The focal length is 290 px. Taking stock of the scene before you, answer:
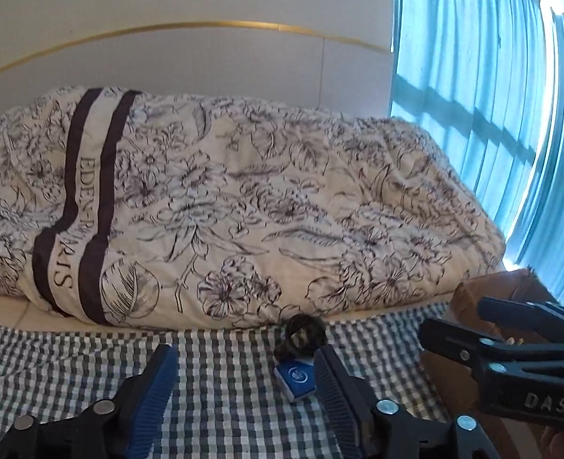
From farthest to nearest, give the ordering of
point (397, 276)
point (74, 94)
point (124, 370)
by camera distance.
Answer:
point (74, 94), point (397, 276), point (124, 370)

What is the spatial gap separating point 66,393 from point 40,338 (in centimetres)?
12.3

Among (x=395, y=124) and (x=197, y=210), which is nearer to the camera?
(x=197, y=210)

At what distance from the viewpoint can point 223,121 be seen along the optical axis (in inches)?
26.14

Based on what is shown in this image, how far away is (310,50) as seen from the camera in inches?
39.57

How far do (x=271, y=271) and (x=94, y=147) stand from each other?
46.9 centimetres

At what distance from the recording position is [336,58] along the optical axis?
103.9 cm

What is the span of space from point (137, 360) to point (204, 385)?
0.338ft

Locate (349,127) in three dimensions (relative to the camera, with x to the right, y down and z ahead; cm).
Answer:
(18.1, -27.2, 72.0)

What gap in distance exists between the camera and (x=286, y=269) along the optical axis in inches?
16.88

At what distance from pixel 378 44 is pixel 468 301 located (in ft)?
3.874

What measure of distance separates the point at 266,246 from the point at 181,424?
28.8 cm

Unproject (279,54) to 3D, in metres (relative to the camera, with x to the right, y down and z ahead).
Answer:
(0.015, -0.687, 0.990)

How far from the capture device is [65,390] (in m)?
0.257

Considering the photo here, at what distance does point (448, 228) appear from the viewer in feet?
1.810

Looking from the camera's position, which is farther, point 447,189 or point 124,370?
point 447,189

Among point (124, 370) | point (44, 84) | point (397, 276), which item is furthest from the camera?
point (44, 84)

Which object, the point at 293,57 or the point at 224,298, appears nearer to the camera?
the point at 224,298

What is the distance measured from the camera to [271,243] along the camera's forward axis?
464 millimetres

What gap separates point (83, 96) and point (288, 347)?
2.340 ft

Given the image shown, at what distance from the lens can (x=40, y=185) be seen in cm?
48.1

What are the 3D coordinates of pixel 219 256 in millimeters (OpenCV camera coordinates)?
(-96, 41, 437)

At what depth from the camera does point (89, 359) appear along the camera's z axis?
30.7 centimetres
